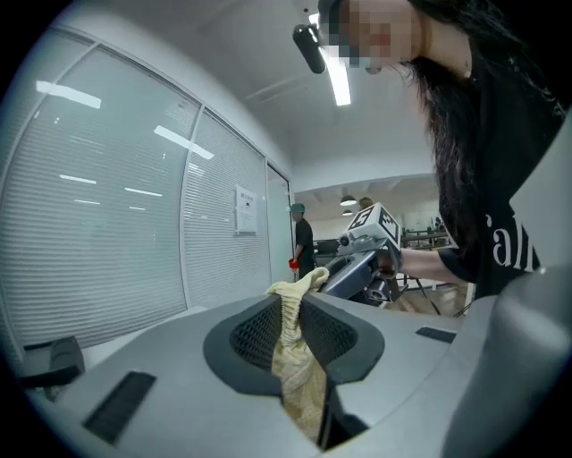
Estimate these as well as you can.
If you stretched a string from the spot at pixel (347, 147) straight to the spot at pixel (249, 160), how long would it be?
~2.11 metres.
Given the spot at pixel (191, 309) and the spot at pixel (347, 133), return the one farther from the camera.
The spot at pixel (347, 133).
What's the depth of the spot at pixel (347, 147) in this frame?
~2.39 metres.
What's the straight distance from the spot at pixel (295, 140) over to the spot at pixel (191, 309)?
~3.45 metres.
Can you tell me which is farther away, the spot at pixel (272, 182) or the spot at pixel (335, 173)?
The spot at pixel (335, 173).
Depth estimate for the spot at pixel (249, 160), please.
~1.45 metres.
